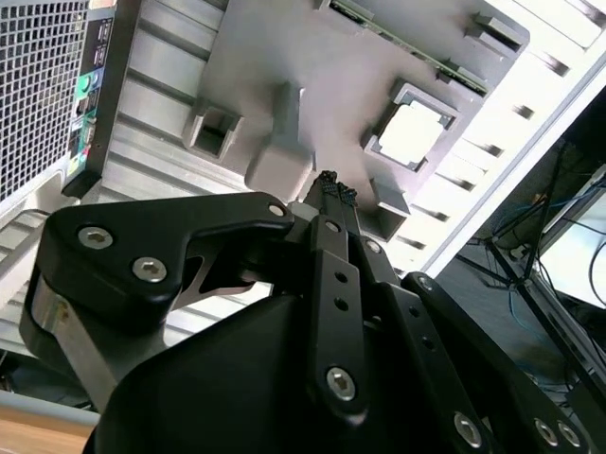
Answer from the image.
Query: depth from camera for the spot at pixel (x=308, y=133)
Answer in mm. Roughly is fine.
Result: The camera depth at the spot at pixel (x=308, y=133) is 326mm.
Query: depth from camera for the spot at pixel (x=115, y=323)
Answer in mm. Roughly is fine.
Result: The camera depth at the spot at pixel (x=115, y=323) is 70mm.
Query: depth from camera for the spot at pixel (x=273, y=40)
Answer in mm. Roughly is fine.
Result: The camera depth at the spot at pixel (x=273, y=40) is 287mm.
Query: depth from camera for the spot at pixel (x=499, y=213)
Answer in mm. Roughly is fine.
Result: The camera depth at the spot at pixel (x=499, y=213) is 1361mm.
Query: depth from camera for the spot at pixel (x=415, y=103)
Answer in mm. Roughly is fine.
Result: The camera depth at the spot at pixel (x=415, y=103) is 299mm.
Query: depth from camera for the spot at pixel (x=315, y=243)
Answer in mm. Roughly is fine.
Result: The camera depth at the spot at pixel (x=315, y=243) is 106mm.
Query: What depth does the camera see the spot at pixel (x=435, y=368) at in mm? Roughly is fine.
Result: Seen from the camera, the spot at pixel (x=435, y=368) lies at a depth of 76mm.
